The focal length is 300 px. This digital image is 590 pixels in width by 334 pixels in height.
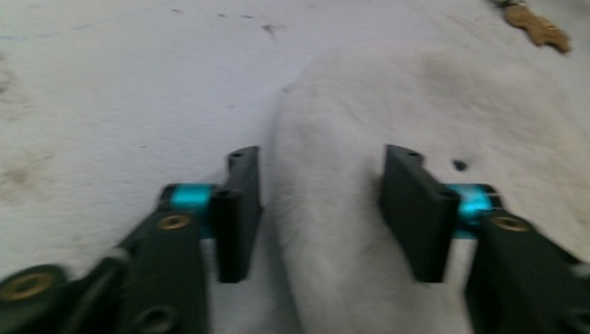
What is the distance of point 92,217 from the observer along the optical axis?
9.6cm

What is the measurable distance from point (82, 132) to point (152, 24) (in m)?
0.07

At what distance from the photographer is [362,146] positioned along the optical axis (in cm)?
12.2

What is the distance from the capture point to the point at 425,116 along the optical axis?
15.2 cm

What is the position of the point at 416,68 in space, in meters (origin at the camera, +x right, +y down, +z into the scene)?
(0.067, -0.054, 0.165)

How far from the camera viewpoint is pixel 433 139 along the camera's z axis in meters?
0.14

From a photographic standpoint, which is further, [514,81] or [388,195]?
[514,81]

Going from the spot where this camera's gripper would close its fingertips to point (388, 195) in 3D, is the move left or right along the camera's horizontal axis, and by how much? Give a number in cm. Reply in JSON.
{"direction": "right", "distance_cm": 2.1}

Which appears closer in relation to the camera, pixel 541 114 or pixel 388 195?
pixel 388 195

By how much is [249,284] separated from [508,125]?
15.8 cm

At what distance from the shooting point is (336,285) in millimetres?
87

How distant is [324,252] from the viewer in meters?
0.09

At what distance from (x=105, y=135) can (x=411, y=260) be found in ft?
0.37

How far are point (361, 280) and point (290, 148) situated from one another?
2.02 inches

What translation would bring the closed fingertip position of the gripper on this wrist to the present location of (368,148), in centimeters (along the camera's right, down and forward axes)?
(2.0, -1.5, 0.9)

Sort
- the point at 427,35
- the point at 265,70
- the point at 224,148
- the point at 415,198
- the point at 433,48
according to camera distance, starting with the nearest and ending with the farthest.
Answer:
the point at 415,198 → the point at 224,148 → the point at 265,70 → the point at 433,48 → the point at 427,35

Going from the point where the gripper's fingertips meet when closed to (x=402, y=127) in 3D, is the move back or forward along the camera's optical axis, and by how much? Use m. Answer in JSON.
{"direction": "forward", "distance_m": 0.028}

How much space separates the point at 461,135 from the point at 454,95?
2.7cm

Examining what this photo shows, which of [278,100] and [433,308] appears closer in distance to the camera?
[433,308]

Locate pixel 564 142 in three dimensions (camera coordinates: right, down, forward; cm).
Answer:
(14.7, -1.3, 16.4)

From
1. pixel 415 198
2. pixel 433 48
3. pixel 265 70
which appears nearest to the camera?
pixel 415 198

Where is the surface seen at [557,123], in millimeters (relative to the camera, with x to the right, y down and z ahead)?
(148, -25, 169)

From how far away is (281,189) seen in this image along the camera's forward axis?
0.10 m

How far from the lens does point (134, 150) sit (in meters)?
0.11

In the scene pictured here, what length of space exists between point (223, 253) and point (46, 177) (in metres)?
0.07

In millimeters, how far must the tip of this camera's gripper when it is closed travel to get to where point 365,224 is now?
23

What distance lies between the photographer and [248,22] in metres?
0.16
